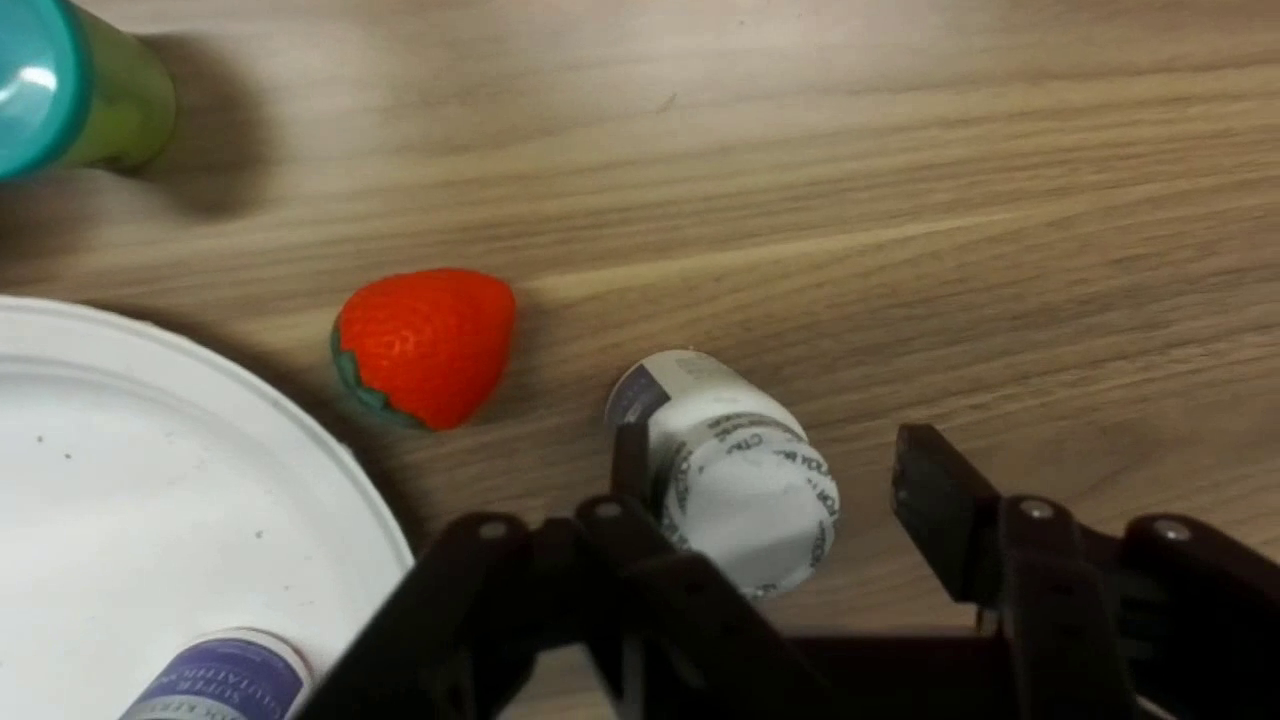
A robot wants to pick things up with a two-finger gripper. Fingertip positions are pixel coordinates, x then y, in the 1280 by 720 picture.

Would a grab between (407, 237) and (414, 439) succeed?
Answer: Yes

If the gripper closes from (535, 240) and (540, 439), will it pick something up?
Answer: No

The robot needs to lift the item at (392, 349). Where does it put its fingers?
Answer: [[346, 253], [512, 421]]

